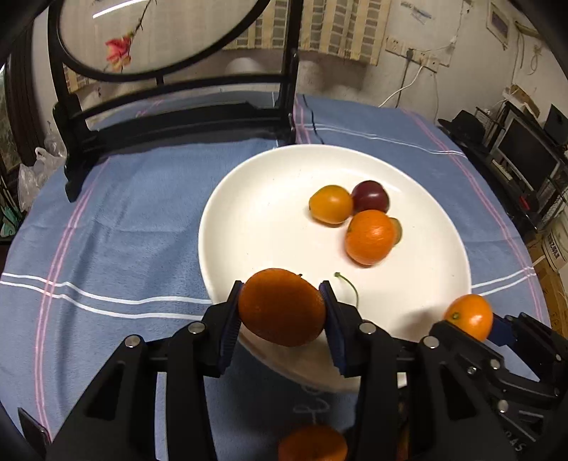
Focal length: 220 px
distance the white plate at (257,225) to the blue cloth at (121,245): 143 millimeters
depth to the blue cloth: 177 millimeters
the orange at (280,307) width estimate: 40 millimeters
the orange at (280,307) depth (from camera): 90 millimeters
